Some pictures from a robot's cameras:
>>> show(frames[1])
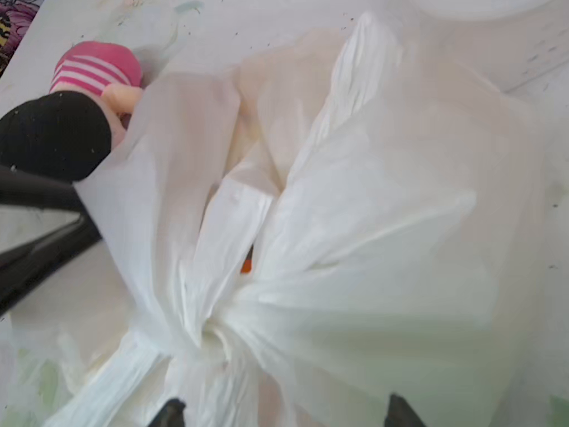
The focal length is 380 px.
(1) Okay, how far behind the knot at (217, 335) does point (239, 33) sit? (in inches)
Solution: 10 in.
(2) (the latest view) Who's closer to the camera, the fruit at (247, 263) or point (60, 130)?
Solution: The fruit at (247, 263).
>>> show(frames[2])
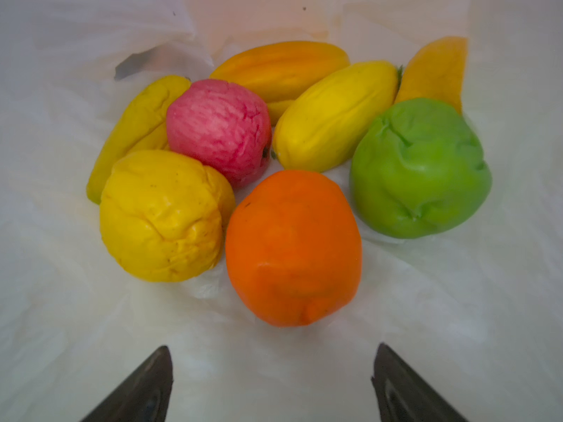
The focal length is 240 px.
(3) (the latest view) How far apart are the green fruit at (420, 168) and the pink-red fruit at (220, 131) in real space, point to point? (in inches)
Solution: 4 in.
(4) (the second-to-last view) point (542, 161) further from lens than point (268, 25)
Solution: No.
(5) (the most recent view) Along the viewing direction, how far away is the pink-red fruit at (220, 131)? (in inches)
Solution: 5 in.
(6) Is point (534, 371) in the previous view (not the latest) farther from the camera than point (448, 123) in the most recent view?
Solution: Yes.
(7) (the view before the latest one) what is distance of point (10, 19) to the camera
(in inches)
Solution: 27 in.
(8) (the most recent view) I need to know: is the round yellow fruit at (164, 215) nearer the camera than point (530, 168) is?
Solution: Yes.
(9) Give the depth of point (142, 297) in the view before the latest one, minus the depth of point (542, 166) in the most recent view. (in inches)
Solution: -2 in.
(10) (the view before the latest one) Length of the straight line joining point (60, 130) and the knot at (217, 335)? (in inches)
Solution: 10 in.
